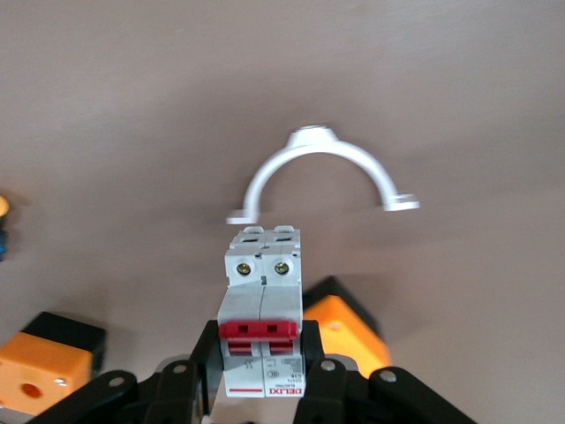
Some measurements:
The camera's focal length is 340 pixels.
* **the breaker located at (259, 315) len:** 9 centimeters
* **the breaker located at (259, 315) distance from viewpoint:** 14 centimeters
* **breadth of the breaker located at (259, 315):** 4 centimeters
